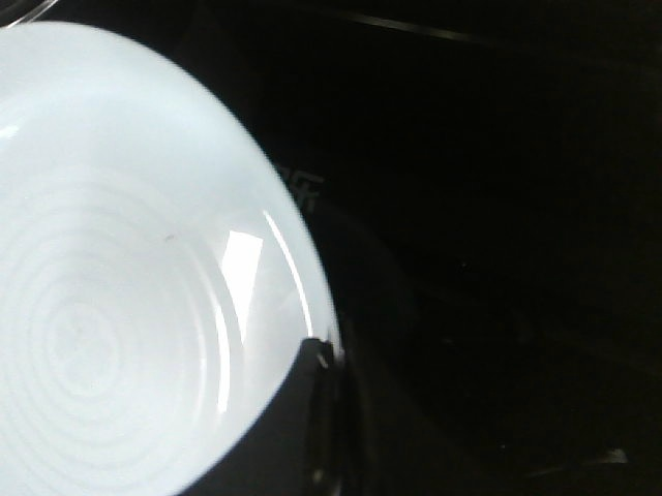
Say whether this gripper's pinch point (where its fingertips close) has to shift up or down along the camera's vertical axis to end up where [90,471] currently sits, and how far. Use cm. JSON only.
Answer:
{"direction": "down", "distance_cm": 3.3}

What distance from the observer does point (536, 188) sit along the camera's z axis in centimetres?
18.1

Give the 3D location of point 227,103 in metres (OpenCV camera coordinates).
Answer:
(-0.043, -0.057, 0.220)

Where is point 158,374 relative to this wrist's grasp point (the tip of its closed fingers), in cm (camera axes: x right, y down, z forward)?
(-4.9, 0.6, 2.2)

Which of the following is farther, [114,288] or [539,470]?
[539,470]

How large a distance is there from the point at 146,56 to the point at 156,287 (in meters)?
0.060

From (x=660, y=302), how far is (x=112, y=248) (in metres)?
0.169

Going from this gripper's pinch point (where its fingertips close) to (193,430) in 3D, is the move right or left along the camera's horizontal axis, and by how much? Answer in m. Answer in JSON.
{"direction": "left", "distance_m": 0.039}

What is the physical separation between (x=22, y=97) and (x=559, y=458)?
0.193 m

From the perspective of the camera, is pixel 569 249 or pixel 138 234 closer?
pixel 138 234

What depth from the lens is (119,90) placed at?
0.439 ft

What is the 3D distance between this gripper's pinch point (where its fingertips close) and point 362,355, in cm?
1.9

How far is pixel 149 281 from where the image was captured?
5.48 inches

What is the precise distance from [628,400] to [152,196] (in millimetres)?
157

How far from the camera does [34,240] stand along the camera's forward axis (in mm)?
146

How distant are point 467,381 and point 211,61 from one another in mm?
169

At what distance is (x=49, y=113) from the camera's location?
0.461 ft

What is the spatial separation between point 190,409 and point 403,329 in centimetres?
8.1

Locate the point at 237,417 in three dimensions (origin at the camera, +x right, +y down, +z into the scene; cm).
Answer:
(-2.4, 4.8, 13.4)

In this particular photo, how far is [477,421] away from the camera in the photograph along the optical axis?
17.4cm

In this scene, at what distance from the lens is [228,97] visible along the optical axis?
0.725ft

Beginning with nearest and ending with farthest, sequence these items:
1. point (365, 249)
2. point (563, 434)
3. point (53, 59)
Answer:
point (53, 59) → point (563, 434) → point (365, 249)

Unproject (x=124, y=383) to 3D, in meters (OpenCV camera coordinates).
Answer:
(-0.056, 0.041, 0.141)

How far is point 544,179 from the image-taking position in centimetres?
18.0

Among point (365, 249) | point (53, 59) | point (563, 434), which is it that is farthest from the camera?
point (365, 249)

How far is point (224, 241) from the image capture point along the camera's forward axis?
13.4cm
